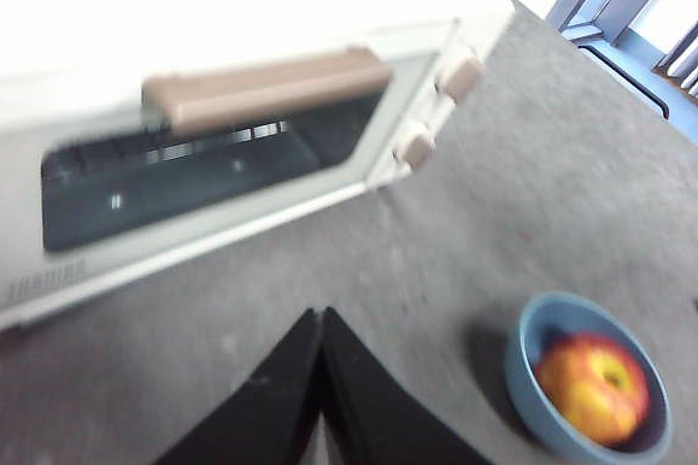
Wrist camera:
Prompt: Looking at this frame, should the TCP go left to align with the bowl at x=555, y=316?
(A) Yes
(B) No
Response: B

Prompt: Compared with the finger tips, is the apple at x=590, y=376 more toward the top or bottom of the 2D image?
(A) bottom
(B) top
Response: A

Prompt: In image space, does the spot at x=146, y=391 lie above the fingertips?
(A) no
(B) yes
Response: A

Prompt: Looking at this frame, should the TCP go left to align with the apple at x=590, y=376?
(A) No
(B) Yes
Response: A

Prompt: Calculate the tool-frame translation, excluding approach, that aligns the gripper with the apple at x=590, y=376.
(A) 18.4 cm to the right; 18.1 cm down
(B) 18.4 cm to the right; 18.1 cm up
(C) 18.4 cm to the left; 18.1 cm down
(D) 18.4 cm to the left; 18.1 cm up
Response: A

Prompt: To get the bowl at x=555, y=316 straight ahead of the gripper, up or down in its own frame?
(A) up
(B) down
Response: B

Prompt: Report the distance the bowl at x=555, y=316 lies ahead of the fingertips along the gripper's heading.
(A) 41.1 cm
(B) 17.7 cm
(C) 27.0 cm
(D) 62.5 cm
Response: C

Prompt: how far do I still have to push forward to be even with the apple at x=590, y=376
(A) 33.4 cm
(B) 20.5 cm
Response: B

